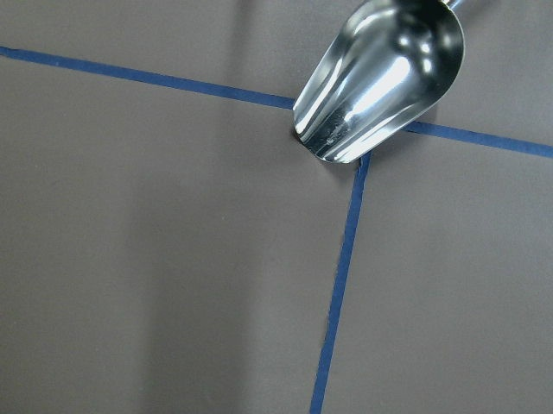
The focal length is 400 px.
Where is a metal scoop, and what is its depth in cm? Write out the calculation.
Position in the image: (392, 60)
Edge pixels: (333, 43), (430, 106)
Size in the image = sqrt((430 - 333)^2 + (106 - 43)^2) = 116 px
True size: about 9.5 cm
Depth = focal length * true size / size in the image = 400 * 9.5 / 116 = 32.8 cm
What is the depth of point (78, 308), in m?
0.36
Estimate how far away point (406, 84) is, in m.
0.33
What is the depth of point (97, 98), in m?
0.36
